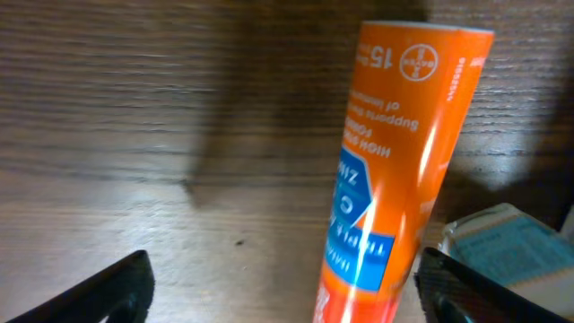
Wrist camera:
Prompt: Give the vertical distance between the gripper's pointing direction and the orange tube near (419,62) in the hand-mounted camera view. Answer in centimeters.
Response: 6.5 up

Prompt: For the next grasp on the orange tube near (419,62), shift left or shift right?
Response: right

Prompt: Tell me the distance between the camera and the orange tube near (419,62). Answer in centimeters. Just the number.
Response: 5.6

